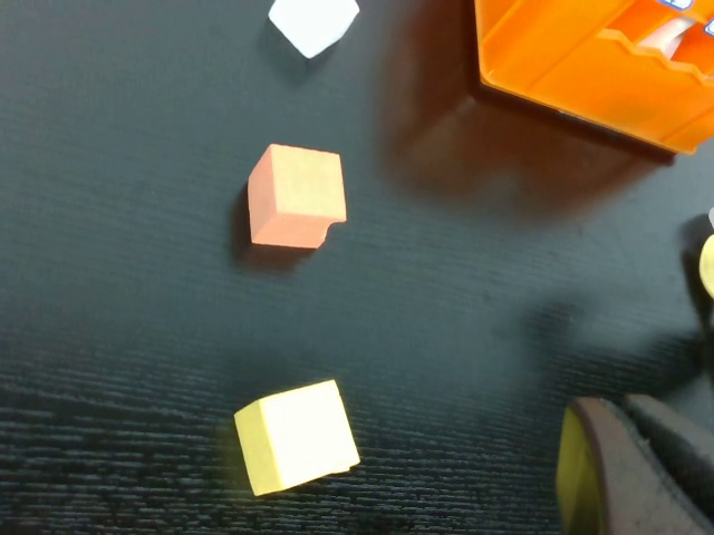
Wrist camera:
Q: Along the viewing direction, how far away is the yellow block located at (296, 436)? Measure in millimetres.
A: 282
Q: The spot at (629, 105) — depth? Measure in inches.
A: 19.1
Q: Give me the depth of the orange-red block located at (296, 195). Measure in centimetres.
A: 32.2
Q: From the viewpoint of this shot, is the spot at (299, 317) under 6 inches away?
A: No
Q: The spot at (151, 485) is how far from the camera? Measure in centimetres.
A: 28.1
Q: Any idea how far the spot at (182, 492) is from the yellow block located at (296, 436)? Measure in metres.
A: 0.054
